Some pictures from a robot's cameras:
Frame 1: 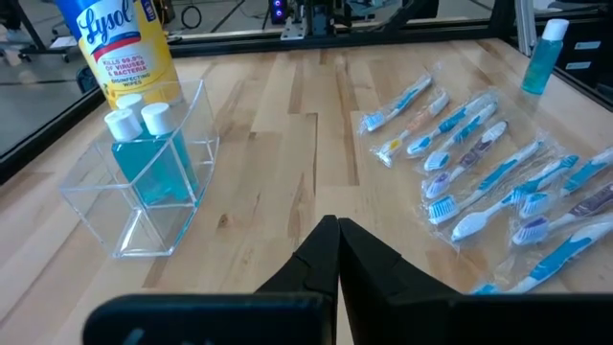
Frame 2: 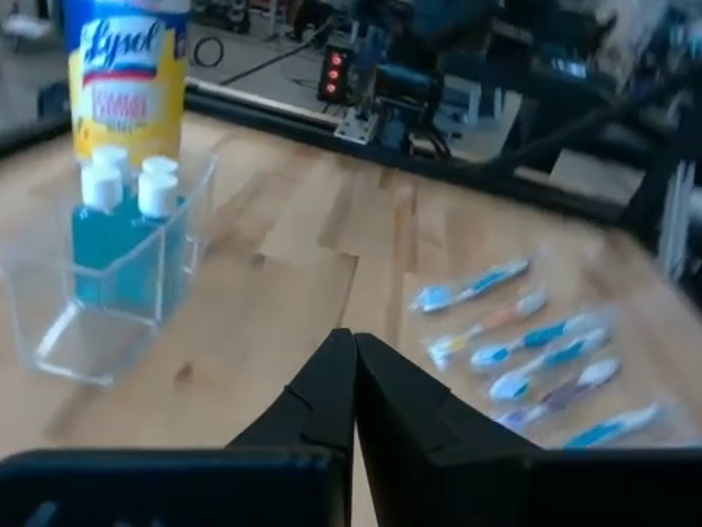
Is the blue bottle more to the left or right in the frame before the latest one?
right
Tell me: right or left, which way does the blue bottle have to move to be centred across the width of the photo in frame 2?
right
